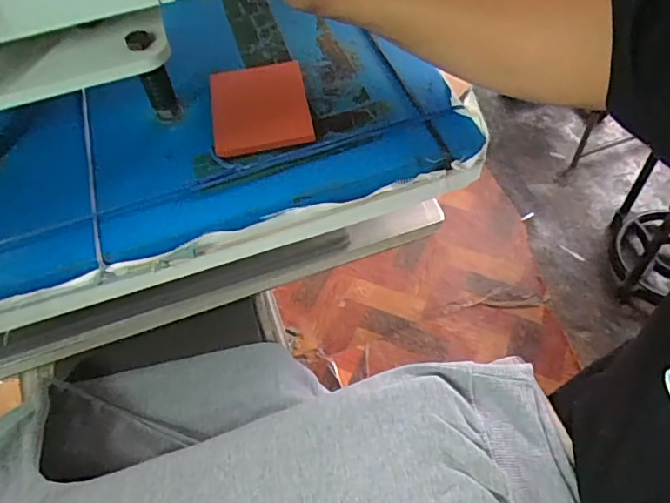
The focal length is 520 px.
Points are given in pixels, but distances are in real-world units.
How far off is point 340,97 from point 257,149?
0.286ft

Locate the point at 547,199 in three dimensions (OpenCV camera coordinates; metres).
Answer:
(0.648, -0.158, 1.588)

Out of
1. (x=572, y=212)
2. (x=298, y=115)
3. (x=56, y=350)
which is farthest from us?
(x=572, y=212)

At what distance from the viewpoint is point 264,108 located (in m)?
0.42

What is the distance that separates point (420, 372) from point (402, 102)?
0.22 m

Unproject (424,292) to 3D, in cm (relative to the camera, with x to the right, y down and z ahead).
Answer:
(24.1, 11.1, 140.7)

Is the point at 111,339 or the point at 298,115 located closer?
the point at 298,115

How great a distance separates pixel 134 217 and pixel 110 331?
15.9cm

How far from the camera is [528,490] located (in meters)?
0.38

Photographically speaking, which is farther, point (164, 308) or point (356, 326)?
point (356, 326)

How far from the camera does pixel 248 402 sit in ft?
1.64

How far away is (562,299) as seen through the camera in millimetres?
1383

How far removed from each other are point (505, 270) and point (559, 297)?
0.509 ft

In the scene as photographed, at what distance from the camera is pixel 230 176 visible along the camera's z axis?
0.39 m

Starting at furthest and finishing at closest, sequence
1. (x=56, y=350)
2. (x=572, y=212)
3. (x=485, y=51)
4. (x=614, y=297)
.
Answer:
(x=572, y=212) > (x=614, y=297) > (x=56, y=350) > (x=485, y=51)

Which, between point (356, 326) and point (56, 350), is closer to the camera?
point (56, 350)

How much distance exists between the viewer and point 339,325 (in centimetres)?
137.1

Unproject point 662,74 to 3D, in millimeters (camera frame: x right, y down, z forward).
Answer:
(185, -100, 294)

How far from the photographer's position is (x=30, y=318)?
384 millimetres

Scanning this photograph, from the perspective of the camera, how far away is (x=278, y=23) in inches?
19.22

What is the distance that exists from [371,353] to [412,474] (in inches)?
37.42

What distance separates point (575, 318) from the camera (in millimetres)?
1351

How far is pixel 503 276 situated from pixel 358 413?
1.13 m
